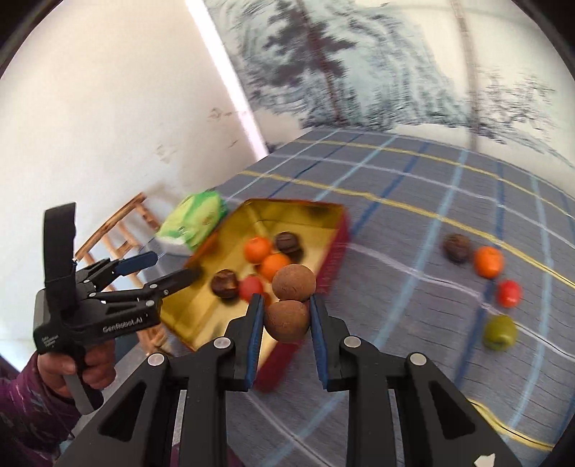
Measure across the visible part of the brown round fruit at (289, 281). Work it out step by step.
Real span ≈ 2.6 cm
Opposite edges: (272, 280), (316, 284)
Apparent span = √((316 - 272)² + (284 - 280)²) = 44 px
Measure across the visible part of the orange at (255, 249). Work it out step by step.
Real span ≈ 4.1 cm
Opposite edges: (246, 259), (268, 238)
Apparent span = √((268 - 246)² + (259 - 238)²) = 30 px
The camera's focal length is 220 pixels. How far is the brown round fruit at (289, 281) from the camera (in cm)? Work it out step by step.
Distance = focal length · real span / apparent span = 220 · 2.6 / 44 = 13.0 cm
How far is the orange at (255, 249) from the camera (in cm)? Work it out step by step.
Distance = focal length · real span / apparent span = 220 · 4.1 / 30 = 30.1 cm
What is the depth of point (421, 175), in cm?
35.6
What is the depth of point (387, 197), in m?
0.337
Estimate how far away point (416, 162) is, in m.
0.393
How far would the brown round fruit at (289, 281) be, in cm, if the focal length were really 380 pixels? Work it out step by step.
Distance = focal length · real span / apparent span = 380 · 2.6 / 44 = 22.5 cm
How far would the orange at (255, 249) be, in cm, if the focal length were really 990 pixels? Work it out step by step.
Distance = focal length · real span / apparent span = 990 · 4.1 / 30 = 135.3 cm
